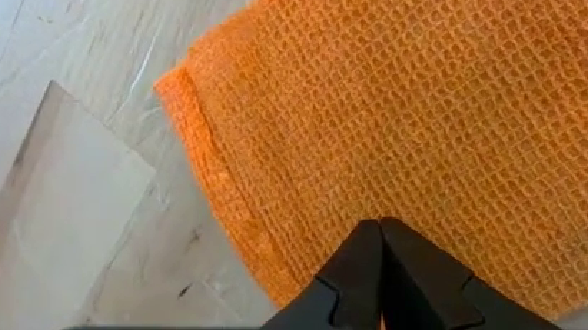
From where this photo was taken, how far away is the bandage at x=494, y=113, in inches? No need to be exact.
The bandage at x=494, y=113 has a depth from the camera of 4 inches.
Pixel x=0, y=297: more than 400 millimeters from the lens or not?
No
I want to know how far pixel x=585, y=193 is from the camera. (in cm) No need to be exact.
Along the camera's viewing axis, pixel x=585, y=193 is 9 centimeters out.
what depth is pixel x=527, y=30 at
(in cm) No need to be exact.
The estimated depth of pixel x=527, y=30 from the camera is 9 centimeters.
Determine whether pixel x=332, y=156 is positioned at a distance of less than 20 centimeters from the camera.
Yes
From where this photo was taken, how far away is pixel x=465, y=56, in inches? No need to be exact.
Pixel x=465, y=56 appears at a camera distance of 4 inches.
